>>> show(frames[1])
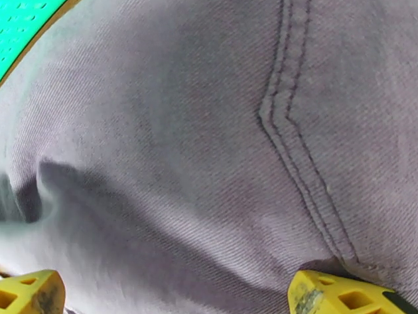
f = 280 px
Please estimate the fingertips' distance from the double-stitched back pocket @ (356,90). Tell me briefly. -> 3.4 inches away.
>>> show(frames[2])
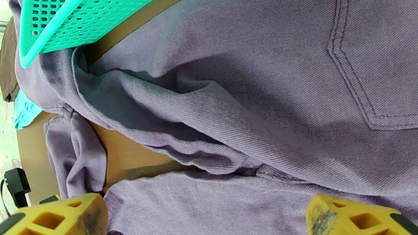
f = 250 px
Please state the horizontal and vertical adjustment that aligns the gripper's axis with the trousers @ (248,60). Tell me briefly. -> Go 1.0 inches right and 0.3 inches up.
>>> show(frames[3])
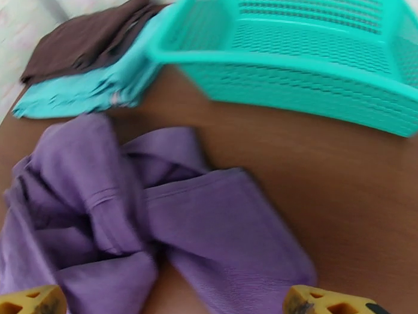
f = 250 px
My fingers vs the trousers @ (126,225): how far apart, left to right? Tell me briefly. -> Maybe 1.9 inches left.
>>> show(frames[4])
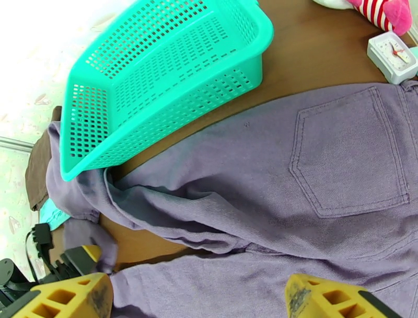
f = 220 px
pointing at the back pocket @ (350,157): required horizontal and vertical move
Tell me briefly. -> Jog 6.1 inches right and 0.4 inches up.
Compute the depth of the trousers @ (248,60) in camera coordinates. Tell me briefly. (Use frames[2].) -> Roughly 7.9 inches.
